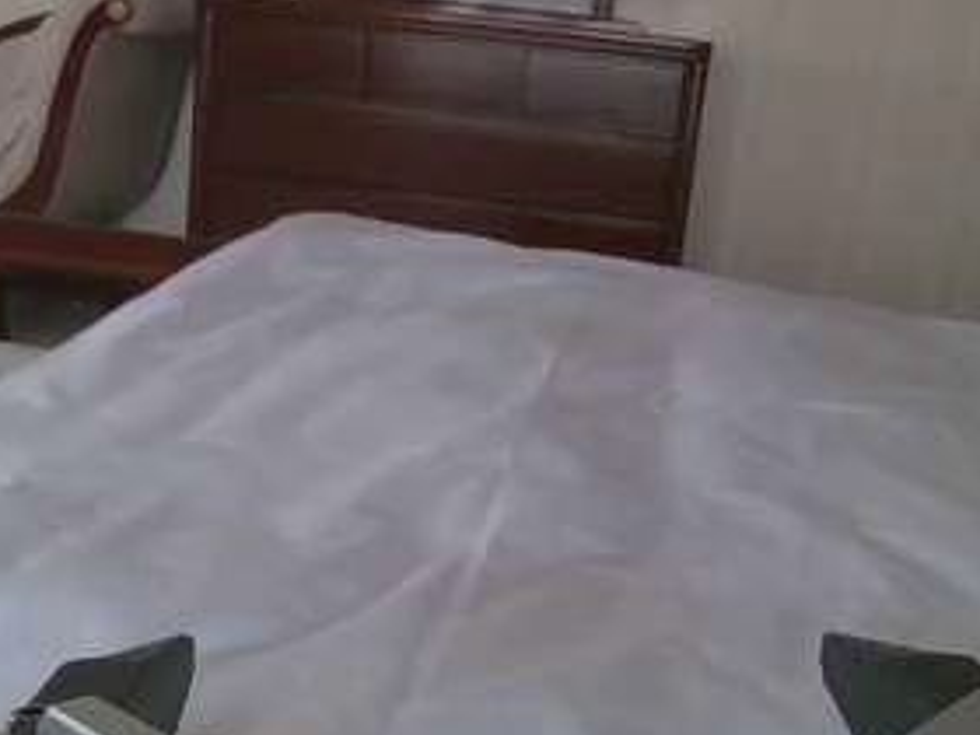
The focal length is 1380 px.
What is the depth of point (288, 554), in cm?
70.7
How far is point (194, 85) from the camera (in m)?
3.153
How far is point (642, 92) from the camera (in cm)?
299.3
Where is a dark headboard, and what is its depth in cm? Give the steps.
Pixel: (519, 127)
Endpoints: (198, 112), (695, 135)
Size in the image = sqrt((695 - 198)^2 + (135 - 112)^2) = 498 px
Physical size ≈ 111.5 cm
Depth = focal length * physical size / size in the image = 1380 * 111.5 / 498 = 309.0 cm
